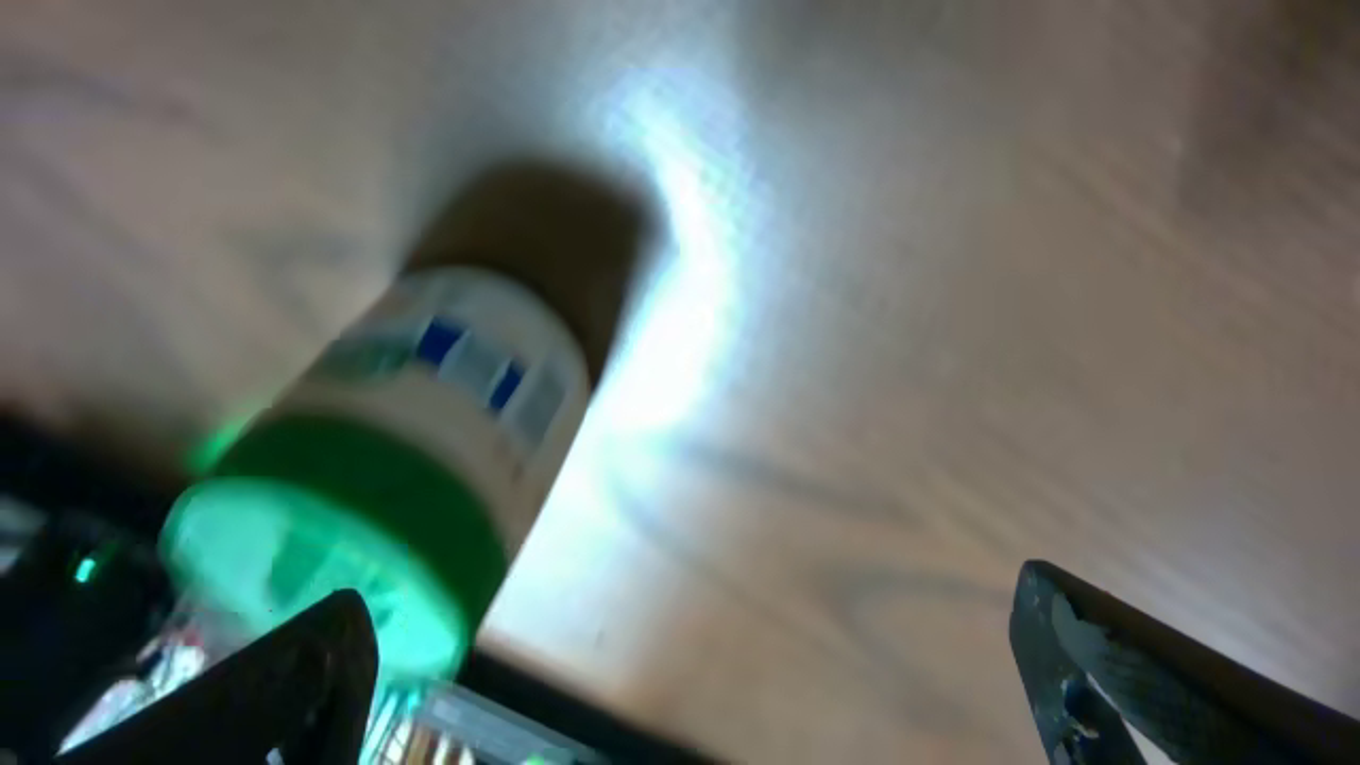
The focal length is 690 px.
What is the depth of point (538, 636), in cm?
30.6
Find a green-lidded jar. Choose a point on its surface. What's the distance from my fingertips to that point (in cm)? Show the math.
Where the fingertips would meet: pixel (672, 632), depth ≈ 9.5 cm
Green-lidded jar: pixel (370, 491), depth ≈ 13.0 cm
Ahead = object depth − fingertip depth = 13.0 − 9.5 = 3.5 cm
Right of the fingertips ≈ -5.7 cm
Down from the fingertips ≈ -1.4 cm
Distance = √(ahead² + right² + down²) = √(3.5² + (-5.7)² + (-1.4)²) = 6.8 cm
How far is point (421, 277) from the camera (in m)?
0.179
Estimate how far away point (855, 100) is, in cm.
13.8
